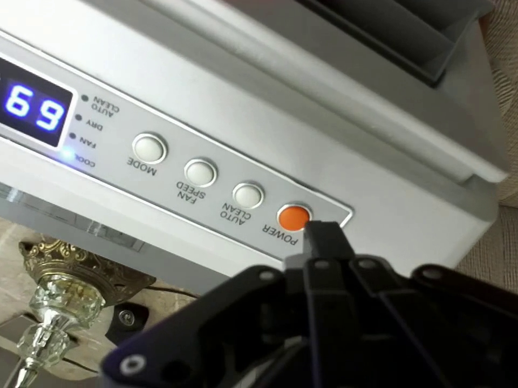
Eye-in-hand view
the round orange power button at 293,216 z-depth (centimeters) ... 20
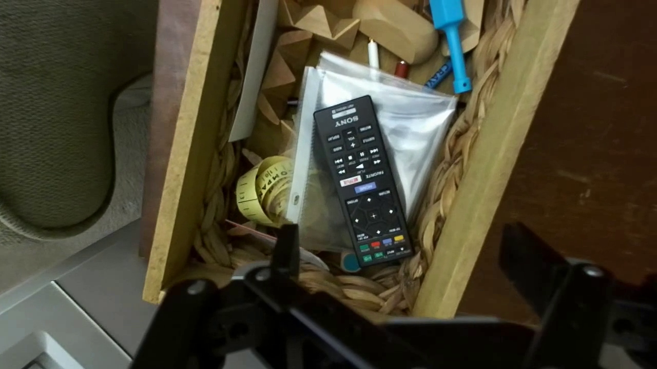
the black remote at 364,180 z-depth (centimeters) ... 28
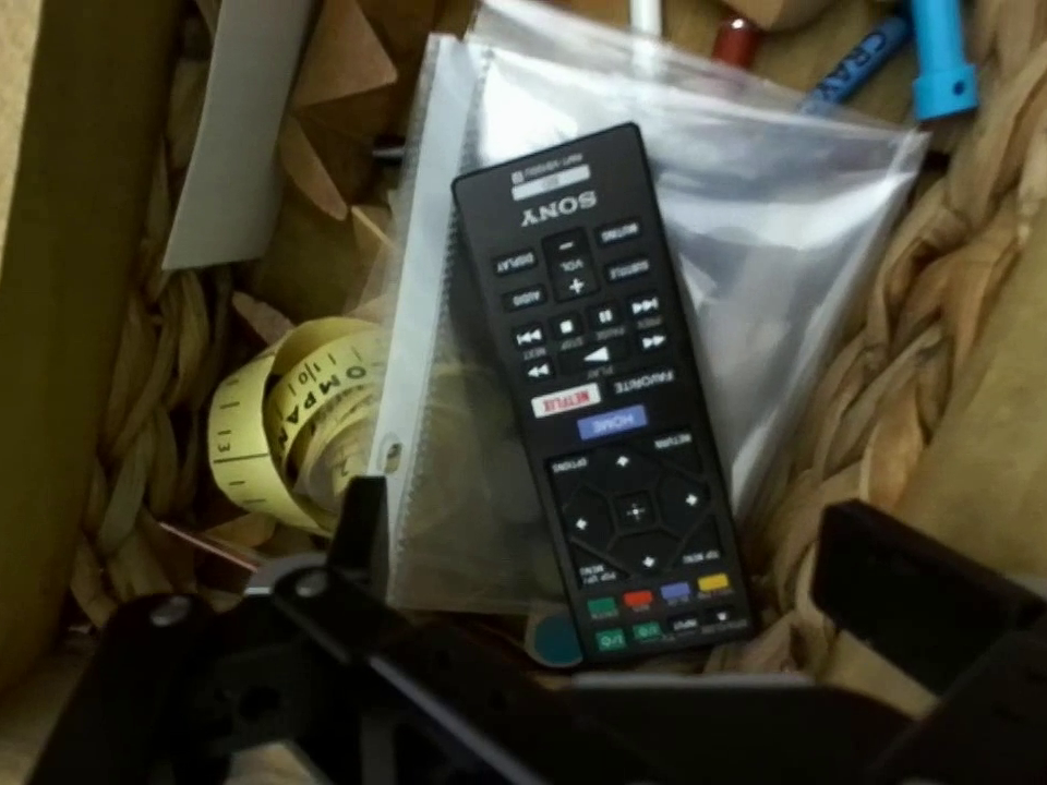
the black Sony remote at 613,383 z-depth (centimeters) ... 19
